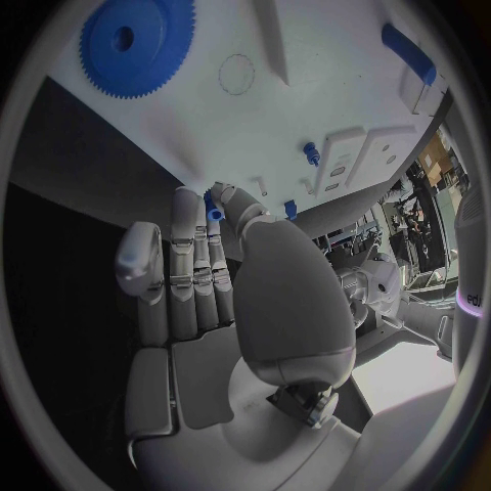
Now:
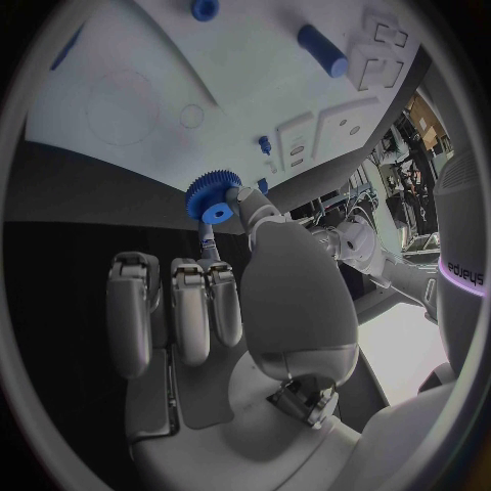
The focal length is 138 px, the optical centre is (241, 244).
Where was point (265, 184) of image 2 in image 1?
[293, 207]
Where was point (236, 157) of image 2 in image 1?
[274, 162]
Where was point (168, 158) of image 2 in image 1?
[187, 134]
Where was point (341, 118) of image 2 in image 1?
[386, 142]
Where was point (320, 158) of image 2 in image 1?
[353, 185]
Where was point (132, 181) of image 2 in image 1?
[131, 161]
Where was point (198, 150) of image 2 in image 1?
[231, 136]
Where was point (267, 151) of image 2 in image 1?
[315, 162]
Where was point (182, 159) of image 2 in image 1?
[206, 142]
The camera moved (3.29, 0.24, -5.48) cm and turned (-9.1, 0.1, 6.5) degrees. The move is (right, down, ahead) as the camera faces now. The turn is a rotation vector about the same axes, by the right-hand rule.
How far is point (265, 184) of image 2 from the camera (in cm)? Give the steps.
Same point in image 1: (293, 207)
Lens distortion: too large to triangulate
Depth ≈ 26.3 cm
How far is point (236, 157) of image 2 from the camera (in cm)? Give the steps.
Same point in image 1: (274, 162)
Lens distortion: too large to triangulate
Depth ≈ 18.1 cm
